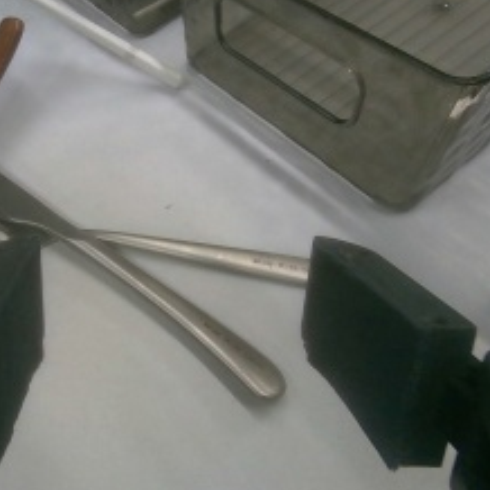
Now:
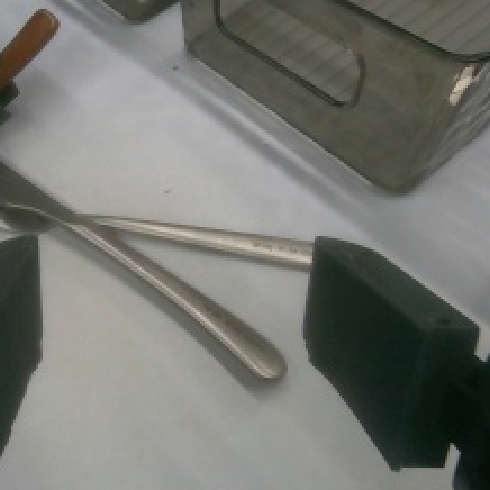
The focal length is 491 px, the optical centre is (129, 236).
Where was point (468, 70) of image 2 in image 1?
[467, 92]
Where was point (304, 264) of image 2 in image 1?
[304, 280]
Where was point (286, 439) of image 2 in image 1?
[285, 458]
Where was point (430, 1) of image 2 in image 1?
[433, 15]
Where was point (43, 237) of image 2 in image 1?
[46, 251]
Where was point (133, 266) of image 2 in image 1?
[134, 282]
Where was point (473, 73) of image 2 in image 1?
[471, 94]
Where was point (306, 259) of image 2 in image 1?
[306, 276]
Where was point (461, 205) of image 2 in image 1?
[463, 222]
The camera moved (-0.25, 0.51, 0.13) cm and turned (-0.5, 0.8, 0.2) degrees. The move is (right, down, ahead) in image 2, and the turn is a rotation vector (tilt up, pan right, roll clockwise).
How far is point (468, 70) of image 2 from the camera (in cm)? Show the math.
In image 1: (467, 92)
Lens distortion: small
Corrected for the turn = (467, 92) rotated by (0.5, -0.8, -0.2) degrees = (457, 88)
Shift in y = 88 − 70 = 18 px
Pixels from centre = 88 − 236 = -148 px
Depth = (focal length × move down − pixels from centre × move ahead) ÷ shift = (491 × 0.51 − (-148) × 0.13) ÷ 18 = (250.41 − (-19.24)) ÷ 18 = 269.65 ÷ 18 = 15.0 cm
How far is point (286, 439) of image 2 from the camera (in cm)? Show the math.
In image 1: (285, 458)
Lens distortion: small
Corrected for the turn = (285, 458) rotated by (0.5, -0.8, -0.2) degrees = (278, 451)
Shift in y = 451 − 439 = 12 px
Pixels from centre = 451 − 236 = 215 px
Depth = (focal length × move down − pixels from centre × move ahead) ÷ shift = (491 × 0.51 − 215 × 0.13) ÷ 12 = (250.41 − 27.95) ÷ 12 = 222.46 ÷ 12 = 18.5 cm
